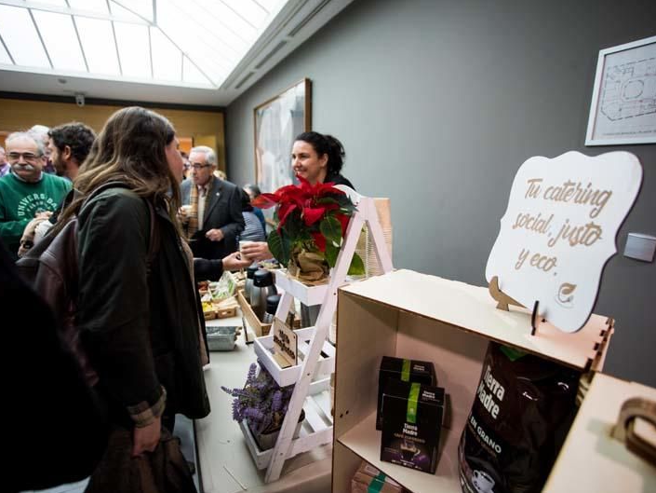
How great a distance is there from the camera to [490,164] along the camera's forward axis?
1.64 m

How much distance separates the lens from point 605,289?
4.12 feet

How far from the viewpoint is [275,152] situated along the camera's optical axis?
4.15 m

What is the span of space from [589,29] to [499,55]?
380 millimetres

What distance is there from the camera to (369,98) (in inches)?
98.1

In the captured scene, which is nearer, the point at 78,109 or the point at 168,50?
the point at 168,50

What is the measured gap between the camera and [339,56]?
2832mm

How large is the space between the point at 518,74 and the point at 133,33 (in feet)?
15.2

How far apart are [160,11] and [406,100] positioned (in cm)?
327

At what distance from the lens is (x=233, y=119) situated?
632 cm

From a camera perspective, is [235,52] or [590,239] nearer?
[590,239]

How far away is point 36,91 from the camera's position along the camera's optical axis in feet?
17.7

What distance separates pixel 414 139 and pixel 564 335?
1753mm

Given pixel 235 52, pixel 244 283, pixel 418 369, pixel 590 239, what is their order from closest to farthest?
pixel 590 239 < pixel 418 369 < pixel 244 283 < pixel 235 52

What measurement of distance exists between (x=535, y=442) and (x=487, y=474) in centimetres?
13

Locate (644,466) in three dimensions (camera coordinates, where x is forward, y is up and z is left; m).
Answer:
(0.34, -0.23, -0.33)

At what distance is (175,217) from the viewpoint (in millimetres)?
1043

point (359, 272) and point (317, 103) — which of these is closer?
point (359, 272)

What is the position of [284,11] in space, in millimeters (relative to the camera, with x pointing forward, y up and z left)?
(2696, 1925, 358)

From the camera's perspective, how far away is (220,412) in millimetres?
1213

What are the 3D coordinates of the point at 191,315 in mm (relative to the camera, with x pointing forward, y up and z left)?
(1007, -210, 417)

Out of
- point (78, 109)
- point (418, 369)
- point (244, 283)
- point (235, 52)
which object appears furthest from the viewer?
point (78, 109)

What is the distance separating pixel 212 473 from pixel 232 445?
4.3 inches
